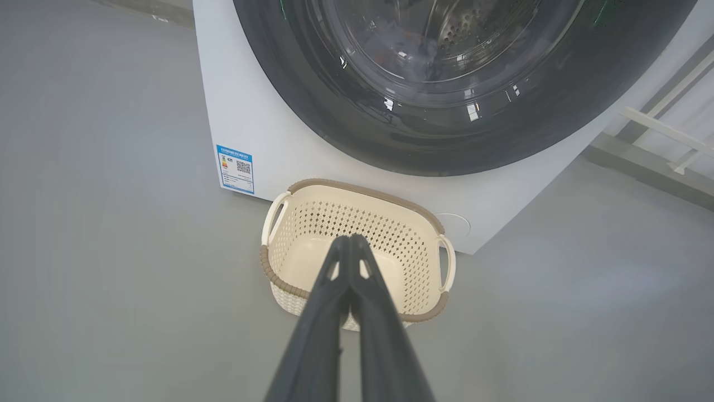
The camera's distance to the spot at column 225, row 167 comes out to 19.9 inches.
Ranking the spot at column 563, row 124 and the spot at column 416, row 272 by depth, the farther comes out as the spot at column 416, row 272.
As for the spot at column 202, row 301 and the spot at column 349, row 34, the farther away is the spot at column 202, row 301.
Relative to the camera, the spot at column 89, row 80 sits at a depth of 25.1 inches.
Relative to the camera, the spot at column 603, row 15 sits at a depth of 9.9 inches.
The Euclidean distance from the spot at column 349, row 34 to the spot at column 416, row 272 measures 15.6 inches.
